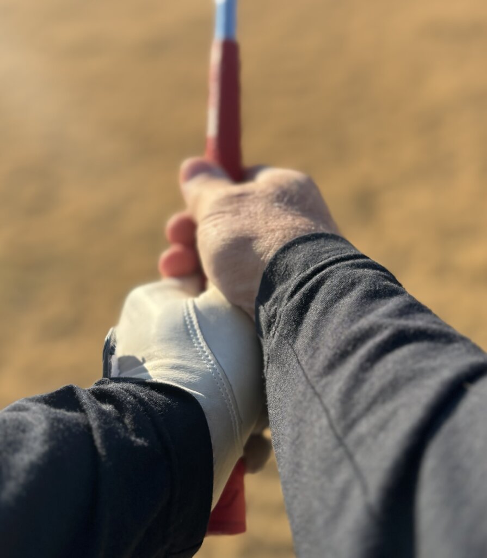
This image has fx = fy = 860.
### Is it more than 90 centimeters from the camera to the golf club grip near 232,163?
no

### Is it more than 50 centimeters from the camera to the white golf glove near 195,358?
no

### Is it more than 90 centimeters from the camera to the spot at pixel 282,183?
no

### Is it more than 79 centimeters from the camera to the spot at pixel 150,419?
no

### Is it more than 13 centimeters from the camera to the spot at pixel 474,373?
yes

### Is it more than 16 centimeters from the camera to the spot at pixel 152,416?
yes

